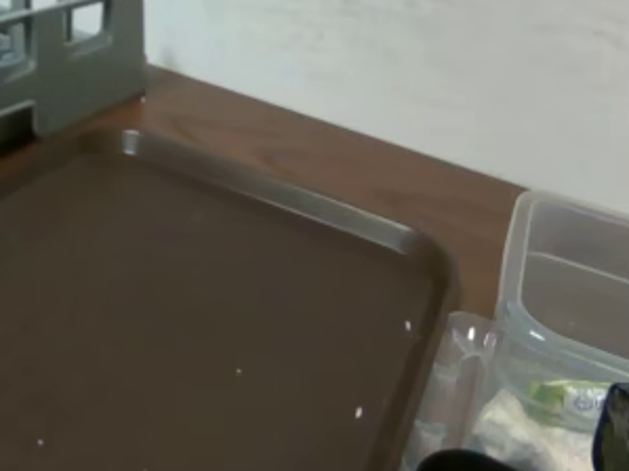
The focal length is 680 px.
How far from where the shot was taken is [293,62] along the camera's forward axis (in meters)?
0.639

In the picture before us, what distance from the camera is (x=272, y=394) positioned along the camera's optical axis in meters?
0.336

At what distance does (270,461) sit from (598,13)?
0.430 m

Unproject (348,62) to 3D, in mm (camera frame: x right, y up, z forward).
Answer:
(30, 159, 622)

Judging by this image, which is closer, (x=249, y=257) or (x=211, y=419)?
(x=211, y=419)

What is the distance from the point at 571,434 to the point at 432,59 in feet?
1.238

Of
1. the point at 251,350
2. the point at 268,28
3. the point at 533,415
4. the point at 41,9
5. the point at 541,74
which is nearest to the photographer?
the point at 533,415

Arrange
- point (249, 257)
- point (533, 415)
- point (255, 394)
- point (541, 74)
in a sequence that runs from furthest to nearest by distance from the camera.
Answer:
point (541, 74), point (249, 257), point (255, 394), point (533, 415)

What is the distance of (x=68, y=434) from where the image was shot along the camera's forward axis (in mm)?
291

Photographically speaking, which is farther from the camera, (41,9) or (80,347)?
(41,9)

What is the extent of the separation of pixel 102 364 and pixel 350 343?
0.432 ft

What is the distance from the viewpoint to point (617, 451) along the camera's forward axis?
9.2 cm

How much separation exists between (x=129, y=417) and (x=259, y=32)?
0.433 meters

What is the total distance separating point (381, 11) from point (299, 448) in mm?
410

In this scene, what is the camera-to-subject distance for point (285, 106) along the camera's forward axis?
2.168 ft

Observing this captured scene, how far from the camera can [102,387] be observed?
0.316 metres

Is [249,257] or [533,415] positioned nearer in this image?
[533,415]

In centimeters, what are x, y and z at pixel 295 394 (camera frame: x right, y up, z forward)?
(-1.0, -7.7, 33.9)

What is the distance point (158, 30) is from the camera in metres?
0.673

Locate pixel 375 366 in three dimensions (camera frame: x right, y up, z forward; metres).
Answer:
(0.031, -0.068, 0.368)

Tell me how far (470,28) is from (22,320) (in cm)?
42.3

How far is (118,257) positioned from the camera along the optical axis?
1.312ft

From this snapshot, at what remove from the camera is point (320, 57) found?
62.9cm
